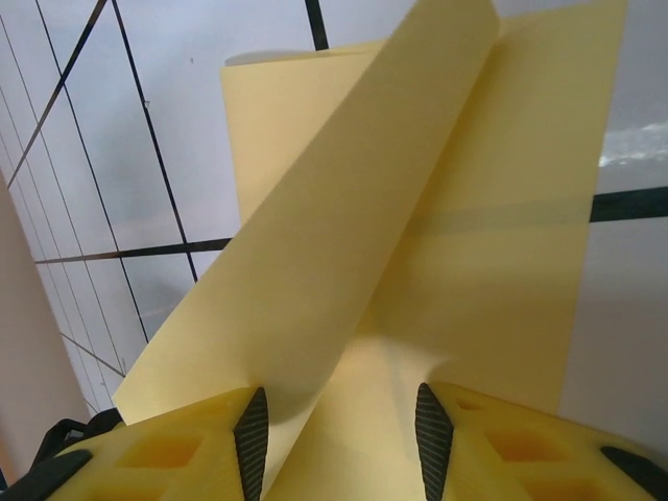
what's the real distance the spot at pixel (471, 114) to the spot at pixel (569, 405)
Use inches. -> about 2.0 in
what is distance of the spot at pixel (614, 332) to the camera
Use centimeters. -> about 6.1 cm
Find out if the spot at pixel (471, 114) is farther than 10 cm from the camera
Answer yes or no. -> no
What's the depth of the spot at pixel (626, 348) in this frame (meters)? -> about 0.061 m
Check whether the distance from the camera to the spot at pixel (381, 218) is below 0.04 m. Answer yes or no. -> no
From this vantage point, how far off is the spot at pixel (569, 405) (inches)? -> about 2.7 in
